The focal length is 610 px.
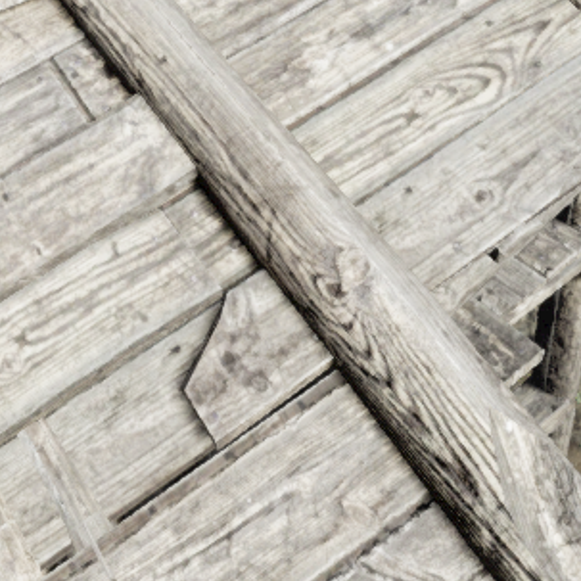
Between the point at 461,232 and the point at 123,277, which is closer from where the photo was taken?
the point at 123,277

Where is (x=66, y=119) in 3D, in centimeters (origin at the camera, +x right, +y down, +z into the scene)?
(-126, -96, 321)

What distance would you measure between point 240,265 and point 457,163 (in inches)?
51.3

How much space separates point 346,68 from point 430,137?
2.02 feet

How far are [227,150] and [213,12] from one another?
1.11m

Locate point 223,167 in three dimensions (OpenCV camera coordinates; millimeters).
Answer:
(-341, -623, 3035)

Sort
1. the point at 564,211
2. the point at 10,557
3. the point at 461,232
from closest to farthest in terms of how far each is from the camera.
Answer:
the point at 10,557, the point at 461,232, the point at 564,211

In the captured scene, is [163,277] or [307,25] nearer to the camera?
[163,277]

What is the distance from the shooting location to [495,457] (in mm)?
2850

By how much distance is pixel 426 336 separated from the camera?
2.90m

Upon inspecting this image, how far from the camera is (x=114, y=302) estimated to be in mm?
2994

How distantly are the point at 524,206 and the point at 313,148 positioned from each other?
3.67 feet

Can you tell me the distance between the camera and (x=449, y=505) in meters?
3.00

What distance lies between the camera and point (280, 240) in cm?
300

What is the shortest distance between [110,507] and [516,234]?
244 cm

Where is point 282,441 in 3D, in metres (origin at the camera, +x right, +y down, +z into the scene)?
(-0.06, 0.68, 3.03)

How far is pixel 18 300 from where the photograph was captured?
2914 millimetres

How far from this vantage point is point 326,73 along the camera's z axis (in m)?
3.51

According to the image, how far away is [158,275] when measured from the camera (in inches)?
121

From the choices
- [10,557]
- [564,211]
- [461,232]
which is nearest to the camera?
[10,557]

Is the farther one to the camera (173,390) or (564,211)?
(564,211)

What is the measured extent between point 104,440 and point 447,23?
3.03m

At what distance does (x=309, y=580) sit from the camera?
2.94 m
